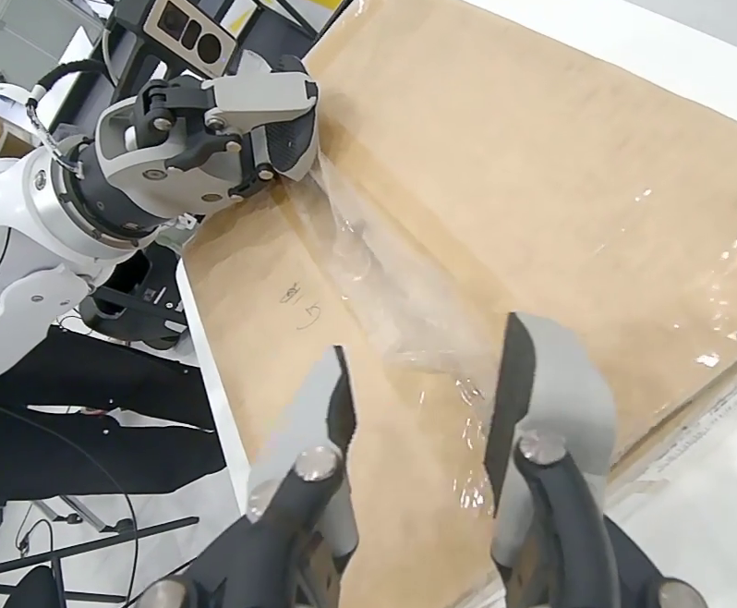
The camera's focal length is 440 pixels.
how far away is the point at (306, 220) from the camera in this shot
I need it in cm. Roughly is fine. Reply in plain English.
From the lens, the point at (306, 220) is about 26cm away.
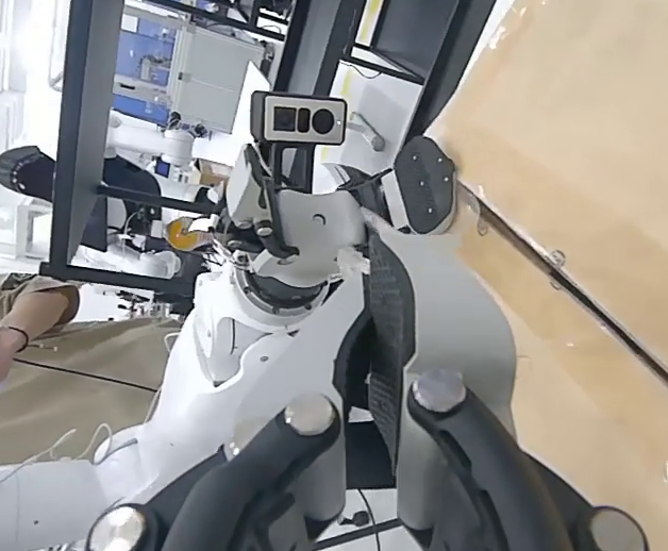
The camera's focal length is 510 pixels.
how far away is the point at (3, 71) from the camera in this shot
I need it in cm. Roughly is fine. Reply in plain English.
From the lens, the point at (3, 71) is about 504cm away.
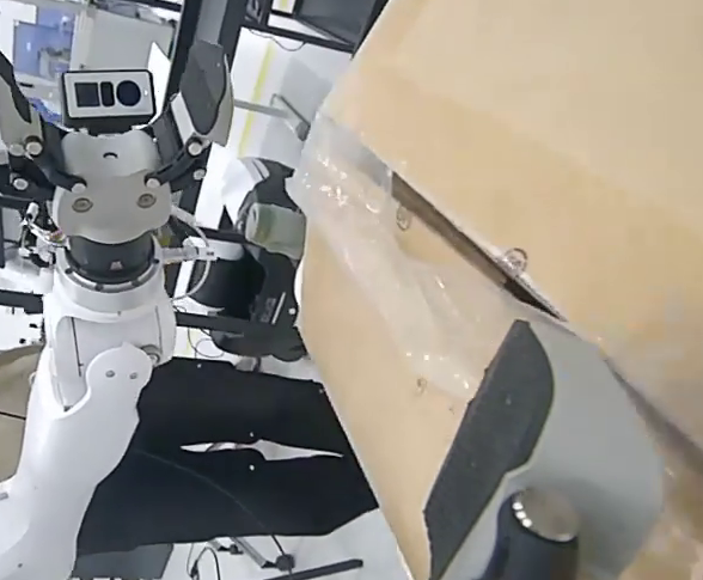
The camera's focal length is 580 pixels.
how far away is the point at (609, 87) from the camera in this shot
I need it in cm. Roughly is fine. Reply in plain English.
From the lens, the point at (609, 87) is about 17cm away.
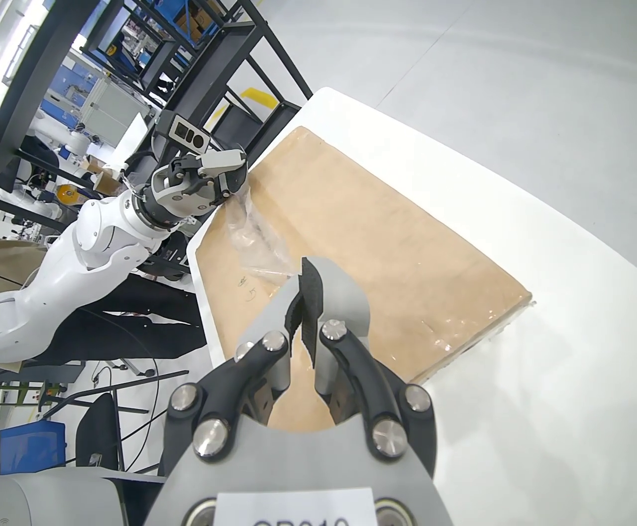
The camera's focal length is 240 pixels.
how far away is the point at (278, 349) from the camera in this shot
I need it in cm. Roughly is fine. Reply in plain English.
From the lens, the point at (278, 349) is about 8cm away.
